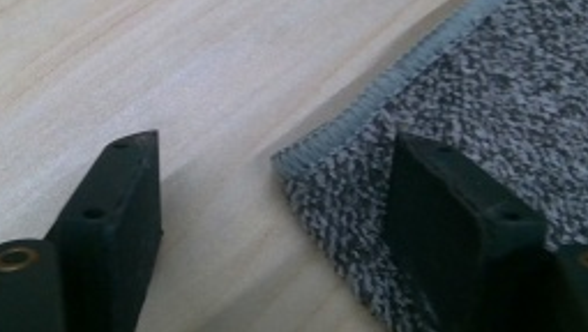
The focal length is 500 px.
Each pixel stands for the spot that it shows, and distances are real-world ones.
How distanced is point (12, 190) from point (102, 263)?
0.180 feet

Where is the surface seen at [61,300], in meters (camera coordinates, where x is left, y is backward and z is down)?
(0.027, -0.056, 0.016)

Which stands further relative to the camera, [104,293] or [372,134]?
[372,134]

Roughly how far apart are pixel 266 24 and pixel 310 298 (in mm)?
67

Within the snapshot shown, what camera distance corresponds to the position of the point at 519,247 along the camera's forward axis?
7.0cm

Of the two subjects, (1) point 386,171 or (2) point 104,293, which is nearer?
(2) point 104,293

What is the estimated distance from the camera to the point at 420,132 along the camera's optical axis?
0.341ft

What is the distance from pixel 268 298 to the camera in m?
0.108

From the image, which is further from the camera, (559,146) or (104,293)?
(559,146)

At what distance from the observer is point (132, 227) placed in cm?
7.4

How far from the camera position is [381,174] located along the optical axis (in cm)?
10.1

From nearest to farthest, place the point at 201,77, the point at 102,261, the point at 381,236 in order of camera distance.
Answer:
the point at 102,261 → the point at 381,236 → the point at 201,77

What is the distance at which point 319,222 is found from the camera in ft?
0.353

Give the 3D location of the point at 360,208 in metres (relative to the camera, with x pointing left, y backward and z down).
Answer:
(-0.012, -0.098, 0.008)

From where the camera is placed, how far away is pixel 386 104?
0.344 ft

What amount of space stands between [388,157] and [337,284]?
3.0cm

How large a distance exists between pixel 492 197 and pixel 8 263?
68mm

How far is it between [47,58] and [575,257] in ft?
0.370

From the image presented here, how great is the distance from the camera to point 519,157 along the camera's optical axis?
105 millimetres

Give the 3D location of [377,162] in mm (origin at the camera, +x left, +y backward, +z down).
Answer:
(-16, -101, -1)

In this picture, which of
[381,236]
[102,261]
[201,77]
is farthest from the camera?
[201,77]

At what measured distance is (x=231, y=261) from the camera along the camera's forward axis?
10.9 centimetres
